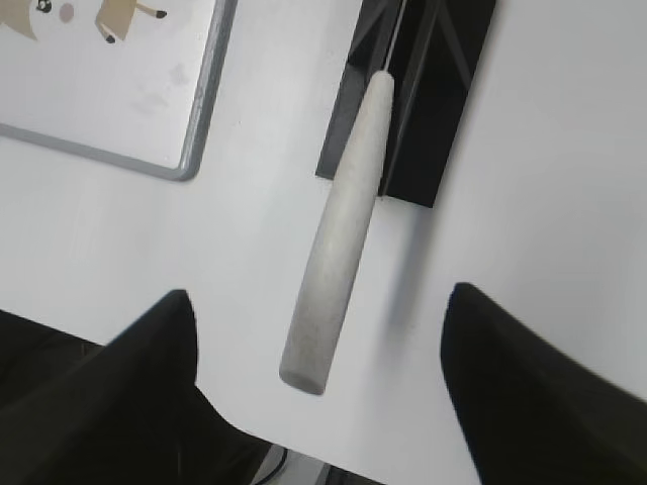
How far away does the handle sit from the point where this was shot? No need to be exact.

Roughly 7 inches.

